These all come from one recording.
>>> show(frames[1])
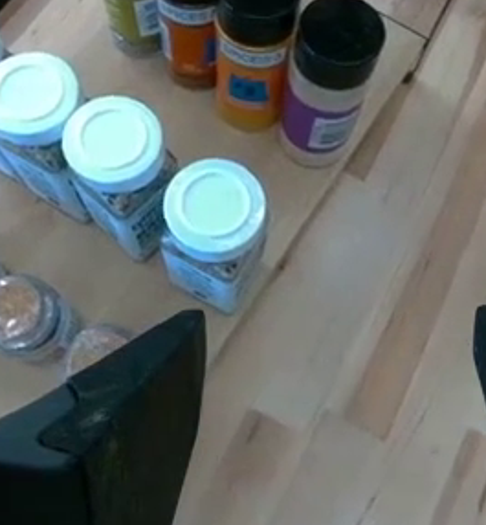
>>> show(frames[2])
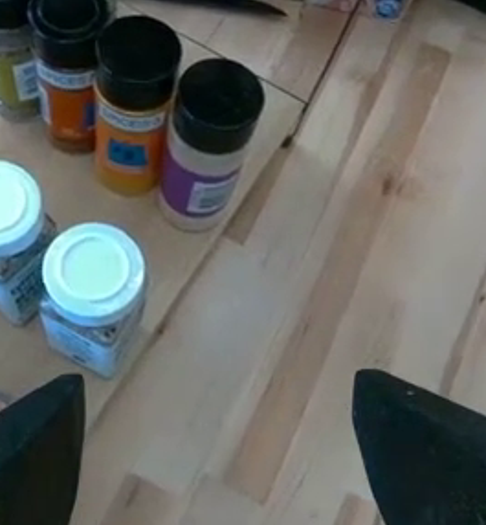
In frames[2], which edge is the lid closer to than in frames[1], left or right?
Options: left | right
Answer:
left
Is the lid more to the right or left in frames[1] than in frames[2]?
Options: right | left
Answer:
right
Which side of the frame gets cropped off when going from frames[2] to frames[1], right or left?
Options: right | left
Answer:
right
